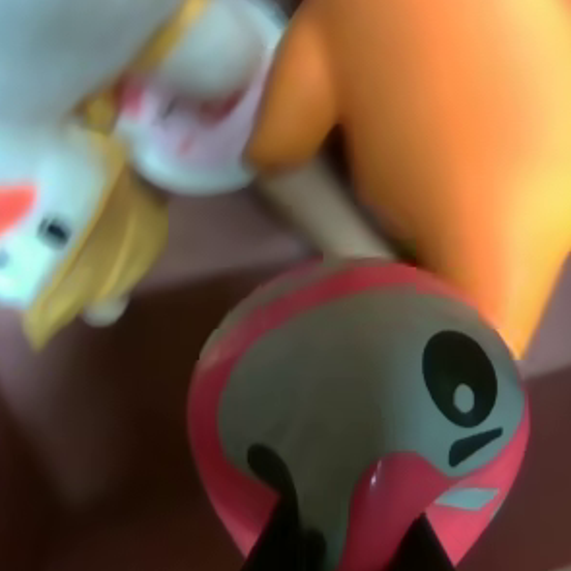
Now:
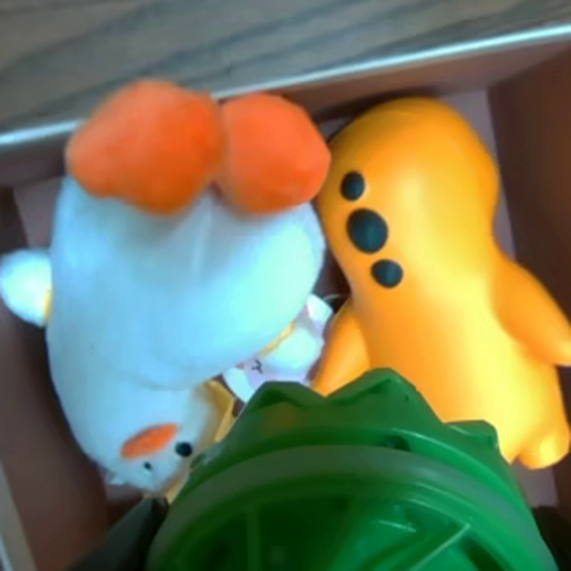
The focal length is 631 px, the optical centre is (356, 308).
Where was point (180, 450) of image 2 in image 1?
[50, 234]
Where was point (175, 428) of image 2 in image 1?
[31, 193]
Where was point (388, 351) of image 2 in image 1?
[368, 62]
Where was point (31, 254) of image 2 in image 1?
out of view
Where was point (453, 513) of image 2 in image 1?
moved
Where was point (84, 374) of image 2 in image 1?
out of view
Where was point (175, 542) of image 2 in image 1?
on the gripper
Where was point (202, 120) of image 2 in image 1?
out of view
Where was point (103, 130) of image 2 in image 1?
out of view
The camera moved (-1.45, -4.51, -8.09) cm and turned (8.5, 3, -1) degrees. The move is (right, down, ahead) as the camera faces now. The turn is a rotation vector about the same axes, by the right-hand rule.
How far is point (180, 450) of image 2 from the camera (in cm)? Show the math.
In image 1: (50, 234)
Lens distortion: small
With the camera's turn undone = (50, 234) rotated by (-8.5, -3, 1) degrees = (11, 322)
Shift in x = 11 − 180 = -169 px
Pixels from centre = 11 − 356 = -345 px
Depth = (focal length × move right − pixels from centre × move ahead) / shift = (631 × (-1.45) − (-345) × (-8.09)) / (-169) = (-914.95 − 2791.05) / (-169) = -3706 / (-169) = 21.9 cm
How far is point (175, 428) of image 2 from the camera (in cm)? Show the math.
In image 1: (31, 193)
Lens distortion: small
With the camera's turn undone = (31, 193) rotated by (-8.5, -3, 1) degrees = (-5, 280)
Shift in x = -5 − 175 = -180 px
Pixels from centre = -5 − 356 = -361 px
Depth = (focal length × move right − pixels from centre × move ahead) / shift = (631 × (-1.45) − (-361) × (-8.09)) / (-180) = (-914.95 − 2920.49) / (-180) = -3835.44 / (-180) = 21.3 cm
